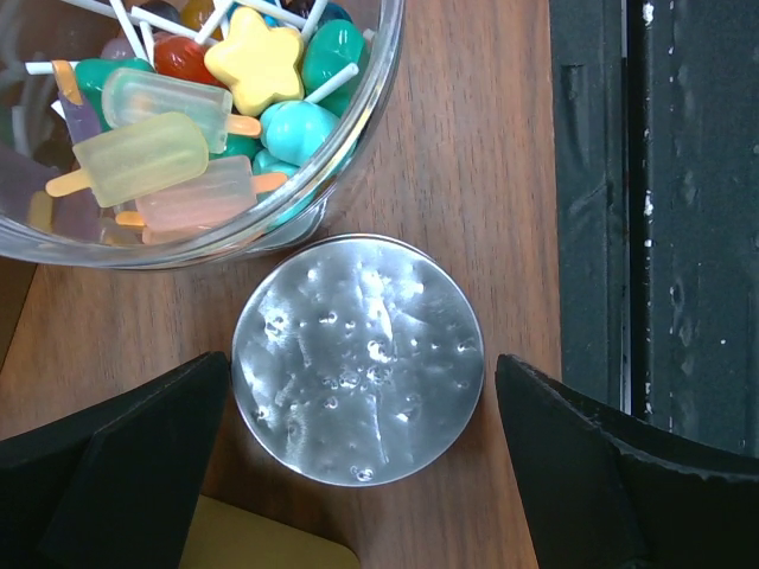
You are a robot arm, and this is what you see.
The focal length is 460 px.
i need the depth for the round silver lid
~5.5in
